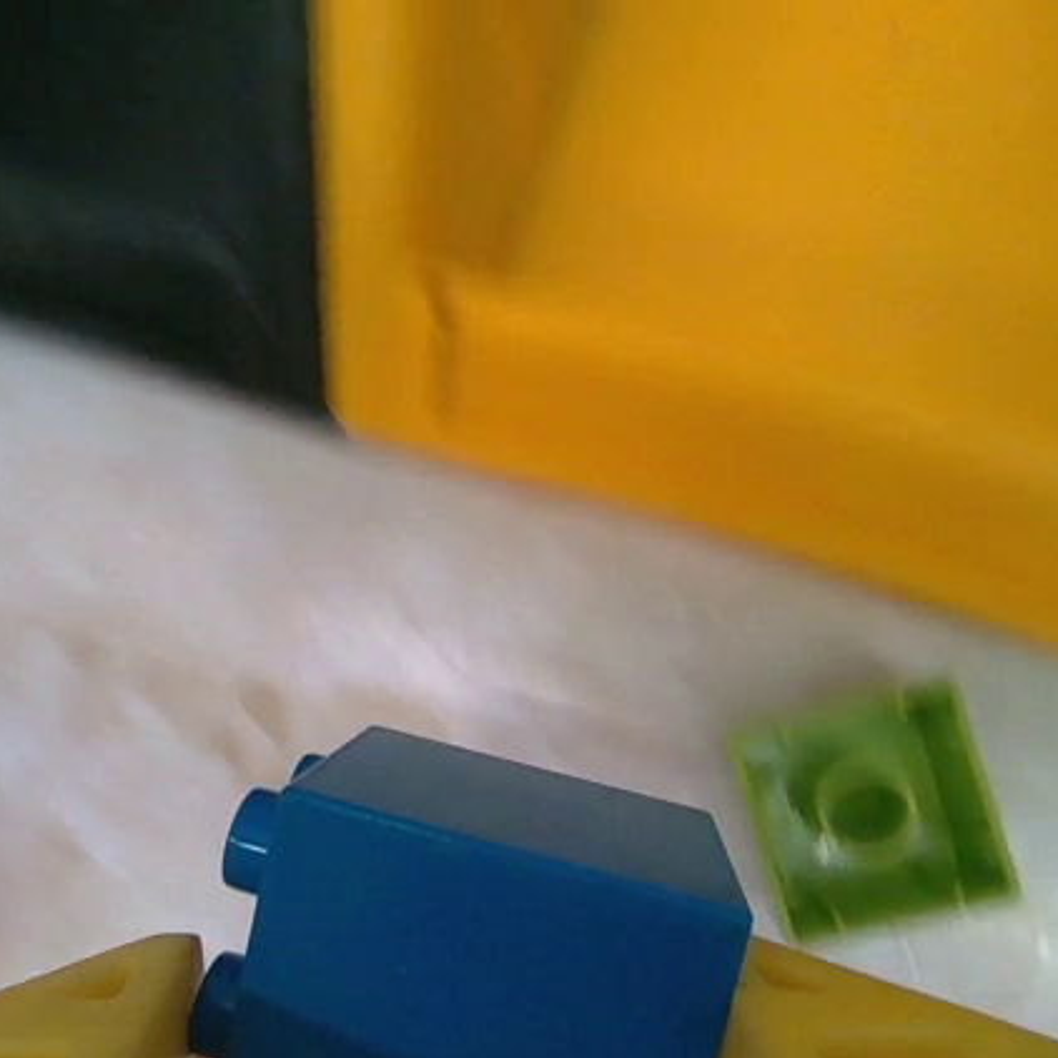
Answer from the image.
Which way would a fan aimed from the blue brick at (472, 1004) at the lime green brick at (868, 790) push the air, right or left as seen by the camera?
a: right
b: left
a
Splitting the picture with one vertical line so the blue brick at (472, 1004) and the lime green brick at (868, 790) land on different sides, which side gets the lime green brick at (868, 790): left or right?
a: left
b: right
b
